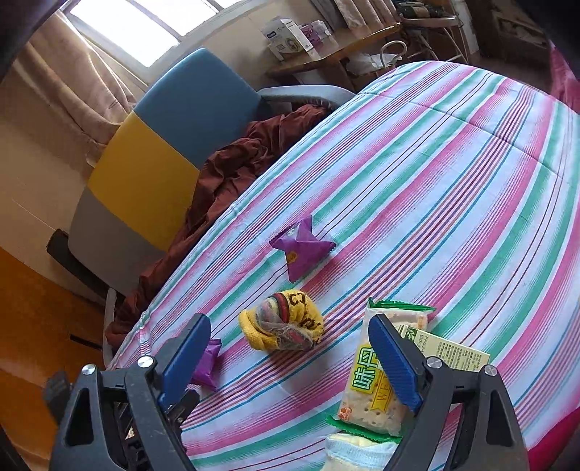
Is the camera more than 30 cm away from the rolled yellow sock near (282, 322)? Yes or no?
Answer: No.
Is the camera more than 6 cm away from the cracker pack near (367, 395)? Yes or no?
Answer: Yes.
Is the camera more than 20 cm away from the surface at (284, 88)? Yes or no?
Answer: Yes.
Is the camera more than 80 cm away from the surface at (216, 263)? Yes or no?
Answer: No.
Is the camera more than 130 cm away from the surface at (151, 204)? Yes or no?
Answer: No.
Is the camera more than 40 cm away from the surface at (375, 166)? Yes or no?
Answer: No.
